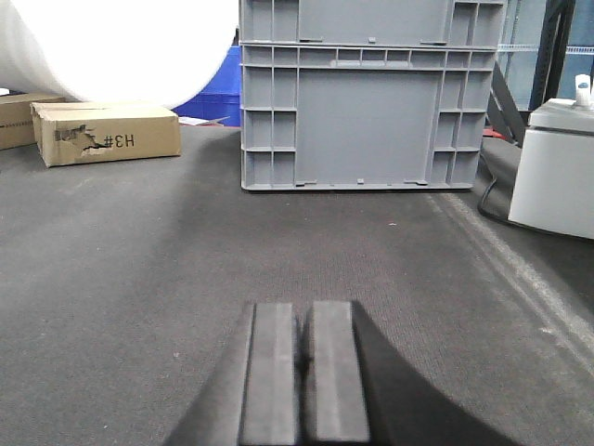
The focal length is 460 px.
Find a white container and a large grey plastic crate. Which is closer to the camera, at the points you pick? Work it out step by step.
White container: pixel (557, 167), depth ≈ 58.4 cm
Large grey plastic crate: pixel (367, 93), depth ≈ 72.1 cm
Depths: 58.4 < 72.1
Closer to the camera: white container
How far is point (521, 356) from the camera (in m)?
0.377
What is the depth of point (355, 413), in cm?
7.5
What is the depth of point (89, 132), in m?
0.884
